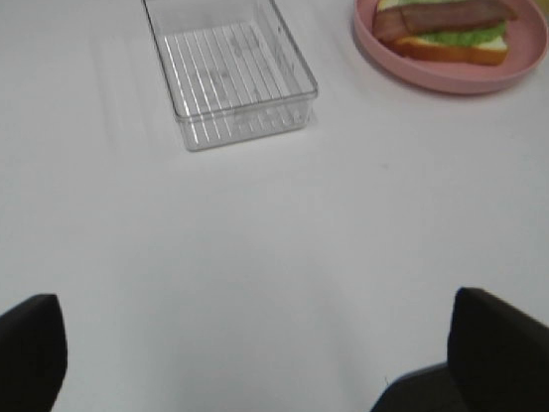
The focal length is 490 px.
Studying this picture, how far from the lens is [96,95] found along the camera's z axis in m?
0.494

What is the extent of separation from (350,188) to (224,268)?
138 millimetres

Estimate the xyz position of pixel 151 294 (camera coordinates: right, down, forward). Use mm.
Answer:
(-95, 68, 378)

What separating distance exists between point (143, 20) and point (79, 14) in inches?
2.93

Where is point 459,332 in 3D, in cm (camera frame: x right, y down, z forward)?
(4.4, 3.0, 11.9)

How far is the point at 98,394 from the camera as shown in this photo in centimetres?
33.5

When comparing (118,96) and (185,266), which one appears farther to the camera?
(118,96)

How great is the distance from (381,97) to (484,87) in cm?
9.9

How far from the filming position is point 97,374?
342 mm

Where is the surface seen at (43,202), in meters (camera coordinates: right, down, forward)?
(-0.200, -0.003, 0.420)

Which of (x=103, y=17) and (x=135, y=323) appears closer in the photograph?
(x=135, y=323)

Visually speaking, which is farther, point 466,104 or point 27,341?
point 466,104

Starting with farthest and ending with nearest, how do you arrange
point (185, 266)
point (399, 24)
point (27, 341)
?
point (399, 24)
point (185, 266)
point (27, 341)

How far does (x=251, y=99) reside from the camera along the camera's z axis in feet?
1.638

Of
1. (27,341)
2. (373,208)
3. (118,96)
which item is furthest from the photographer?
(118,96)

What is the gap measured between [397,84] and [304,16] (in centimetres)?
14.7

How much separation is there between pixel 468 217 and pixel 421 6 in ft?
0.830

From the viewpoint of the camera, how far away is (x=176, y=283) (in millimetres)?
384

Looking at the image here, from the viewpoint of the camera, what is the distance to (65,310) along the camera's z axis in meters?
0.367

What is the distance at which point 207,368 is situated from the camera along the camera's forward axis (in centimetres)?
34.8

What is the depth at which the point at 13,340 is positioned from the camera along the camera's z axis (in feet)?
0.311

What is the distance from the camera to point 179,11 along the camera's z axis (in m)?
0.537

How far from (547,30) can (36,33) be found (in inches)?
22.08
